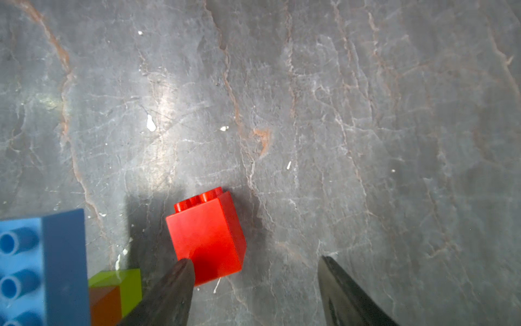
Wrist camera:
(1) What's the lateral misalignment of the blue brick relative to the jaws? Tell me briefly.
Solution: It's 8.7 centimetres to the left.
